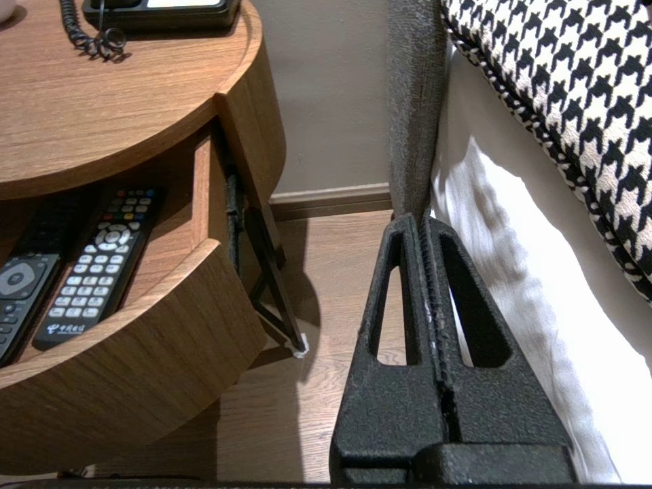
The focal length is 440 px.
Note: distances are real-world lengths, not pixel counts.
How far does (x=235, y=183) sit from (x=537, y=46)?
0.31 meters

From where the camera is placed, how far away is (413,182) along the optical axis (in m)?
0.61

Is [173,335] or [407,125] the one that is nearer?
[173,335]

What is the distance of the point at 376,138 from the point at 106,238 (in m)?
0.60

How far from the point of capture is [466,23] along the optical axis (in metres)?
0.31

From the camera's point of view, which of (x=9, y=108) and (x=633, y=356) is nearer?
(x=633, y=356)

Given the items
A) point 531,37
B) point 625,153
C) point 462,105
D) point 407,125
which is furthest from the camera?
point 407,125

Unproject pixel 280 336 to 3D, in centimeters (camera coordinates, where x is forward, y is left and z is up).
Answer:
(89.7, 9.0, -18.5)

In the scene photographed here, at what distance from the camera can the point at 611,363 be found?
9.27 inches

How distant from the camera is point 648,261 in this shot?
0.644ft

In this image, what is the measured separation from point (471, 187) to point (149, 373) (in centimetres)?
30.3

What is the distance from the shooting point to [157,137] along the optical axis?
384mm

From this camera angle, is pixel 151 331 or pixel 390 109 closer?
pixel 151 331

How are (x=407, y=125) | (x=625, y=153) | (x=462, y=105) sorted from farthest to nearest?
(x=407, y=125), (x=462, y=105), (x=625, y=153)

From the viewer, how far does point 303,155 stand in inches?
36.91

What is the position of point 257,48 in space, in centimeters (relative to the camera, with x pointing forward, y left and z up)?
(44.0, 6.6, 19.4)

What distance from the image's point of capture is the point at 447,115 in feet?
1.52

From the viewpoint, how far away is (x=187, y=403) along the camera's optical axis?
0.33 metres

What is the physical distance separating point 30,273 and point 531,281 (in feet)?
1.39

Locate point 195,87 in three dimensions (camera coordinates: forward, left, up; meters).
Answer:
(0.419, 0.119, 0.146)

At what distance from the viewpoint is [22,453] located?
0.946 ft

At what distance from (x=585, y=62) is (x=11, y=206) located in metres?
0.55

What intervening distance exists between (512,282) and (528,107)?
120mm
